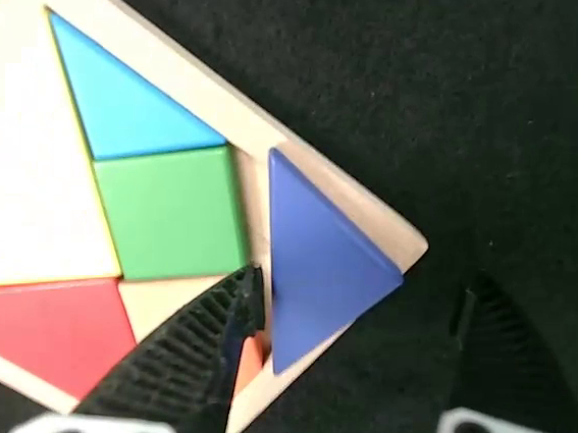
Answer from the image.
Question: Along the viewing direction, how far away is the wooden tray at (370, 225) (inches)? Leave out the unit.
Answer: 5.0

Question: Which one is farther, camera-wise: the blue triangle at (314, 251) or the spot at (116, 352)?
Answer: spot at (116, 352)

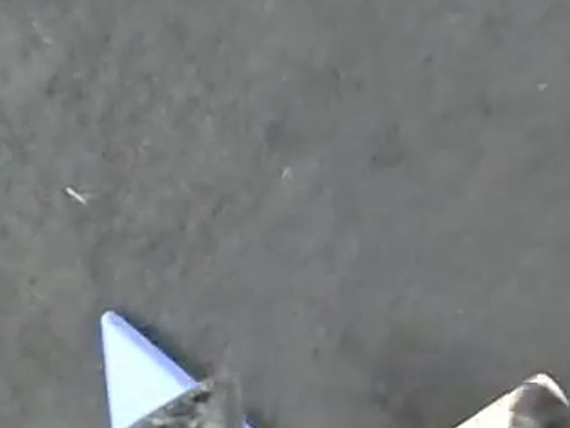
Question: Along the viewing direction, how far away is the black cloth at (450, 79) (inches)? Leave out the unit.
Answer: 6.7

